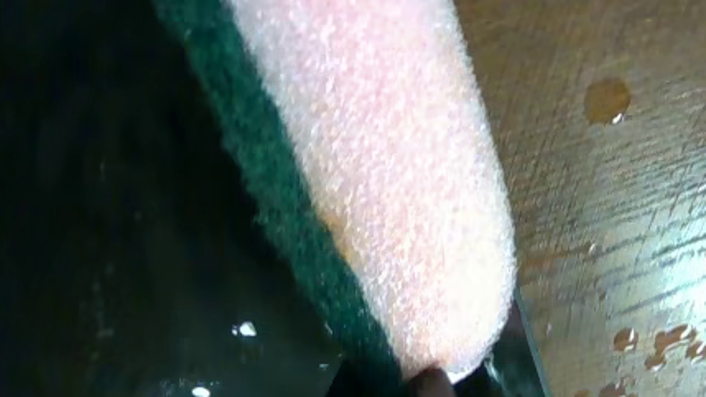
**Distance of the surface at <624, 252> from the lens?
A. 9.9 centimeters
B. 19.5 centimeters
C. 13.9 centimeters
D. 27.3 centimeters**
C. 13.9 centimeters

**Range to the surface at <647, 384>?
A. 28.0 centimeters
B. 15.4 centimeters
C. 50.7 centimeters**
B. 15.4 centimeters

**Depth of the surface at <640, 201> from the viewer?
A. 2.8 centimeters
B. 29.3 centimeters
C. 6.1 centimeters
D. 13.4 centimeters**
D. 13.4 centimeters

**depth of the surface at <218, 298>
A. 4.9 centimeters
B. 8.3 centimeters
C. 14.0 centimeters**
C. 14.0 centimeters

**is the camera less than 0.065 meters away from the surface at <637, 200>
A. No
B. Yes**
A. No

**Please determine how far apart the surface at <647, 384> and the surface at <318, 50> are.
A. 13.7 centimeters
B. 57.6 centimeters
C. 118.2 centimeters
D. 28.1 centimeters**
A. 13.7 centimeters

